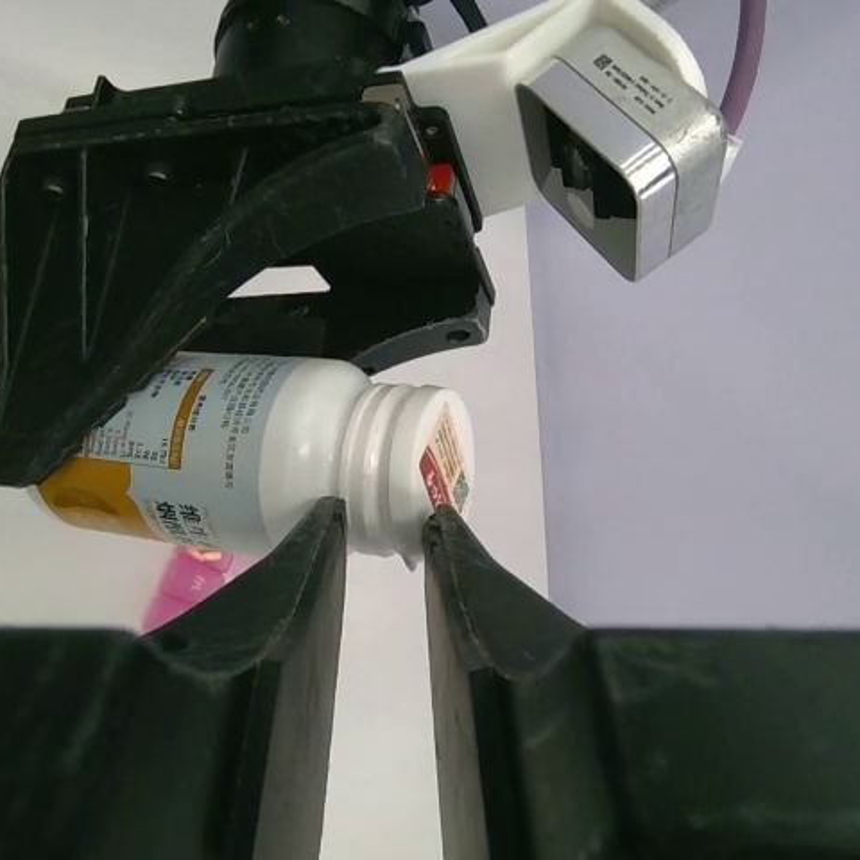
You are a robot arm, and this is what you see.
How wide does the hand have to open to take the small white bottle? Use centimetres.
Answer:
4.4 cm
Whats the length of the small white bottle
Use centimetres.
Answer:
9.1 cm
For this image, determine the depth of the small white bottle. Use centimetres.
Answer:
15.0 cm
